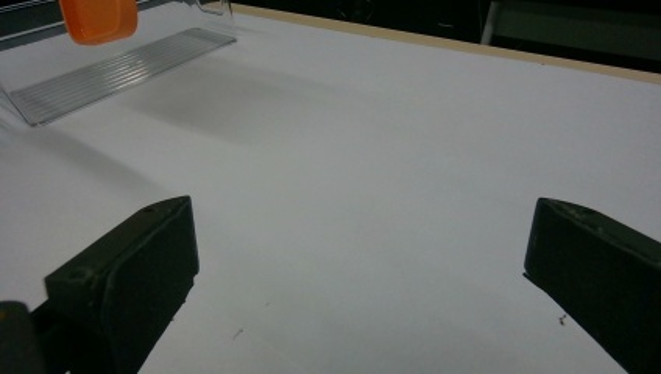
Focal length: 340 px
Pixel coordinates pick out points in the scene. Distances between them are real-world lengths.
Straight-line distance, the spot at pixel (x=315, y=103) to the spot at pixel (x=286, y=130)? It's about 2 in.
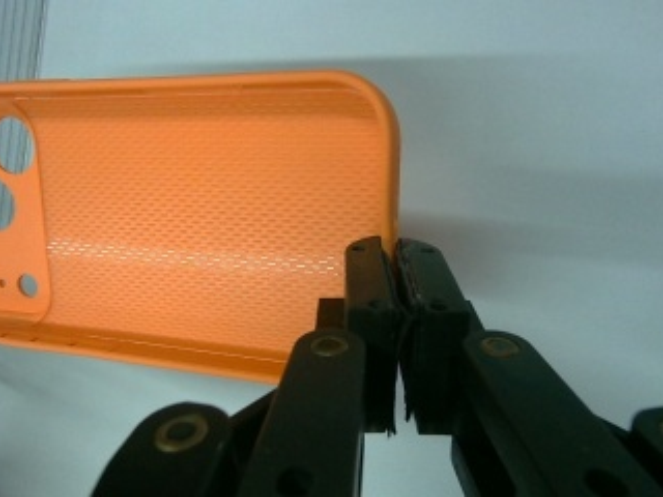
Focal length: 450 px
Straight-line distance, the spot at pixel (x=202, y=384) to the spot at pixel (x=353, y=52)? It's about 6 in.
